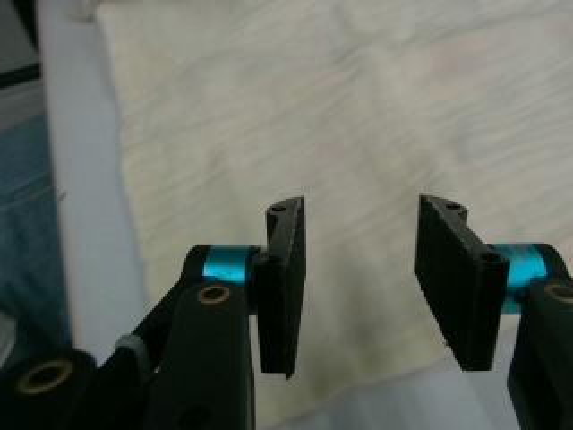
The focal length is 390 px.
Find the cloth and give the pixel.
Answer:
(391, 115)

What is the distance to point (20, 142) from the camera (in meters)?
0.337

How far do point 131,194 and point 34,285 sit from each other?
187 mm

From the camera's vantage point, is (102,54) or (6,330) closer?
(102,54)

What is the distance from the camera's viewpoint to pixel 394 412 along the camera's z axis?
0.380ft

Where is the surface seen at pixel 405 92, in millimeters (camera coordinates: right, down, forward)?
(59, -60, 186)

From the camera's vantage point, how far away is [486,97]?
7.00 inches

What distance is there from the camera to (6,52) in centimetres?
130.5

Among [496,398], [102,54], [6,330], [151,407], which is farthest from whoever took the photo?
[6,330]

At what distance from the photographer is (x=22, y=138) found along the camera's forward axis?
34.0cm

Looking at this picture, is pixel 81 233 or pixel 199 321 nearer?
pixel 199 321

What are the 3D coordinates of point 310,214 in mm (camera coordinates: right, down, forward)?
(10, 0, 159)

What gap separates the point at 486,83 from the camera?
18.2cm

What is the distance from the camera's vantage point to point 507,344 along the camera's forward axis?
10.8cm

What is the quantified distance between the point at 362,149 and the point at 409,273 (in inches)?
2.42

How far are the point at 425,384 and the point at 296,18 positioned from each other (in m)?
0.208

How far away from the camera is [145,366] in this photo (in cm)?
6.3

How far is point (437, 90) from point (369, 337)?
0.409ft
